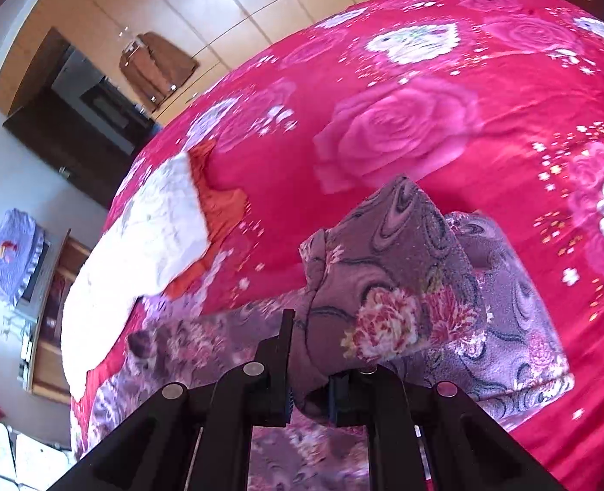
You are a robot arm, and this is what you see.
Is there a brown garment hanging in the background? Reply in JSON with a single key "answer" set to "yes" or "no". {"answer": "yes"}
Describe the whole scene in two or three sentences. The view looks over a bed covered in a red and pink rose-patterned spread, where a black gripper pinches a piece of purple floral fabric. A white cloth and an orange cloth lie on the left side of the bed. Behind it are pale wooden cupboards with a brown garment hanging on them, a dark opening or piece of furniture, and a wooden shelf-like unit.
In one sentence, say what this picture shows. A black gripper is holding a fold of purple floral fabric above a bed with a bright, rose-patterned cover.
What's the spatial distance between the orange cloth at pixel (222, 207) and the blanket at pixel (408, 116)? about 28.8 cm
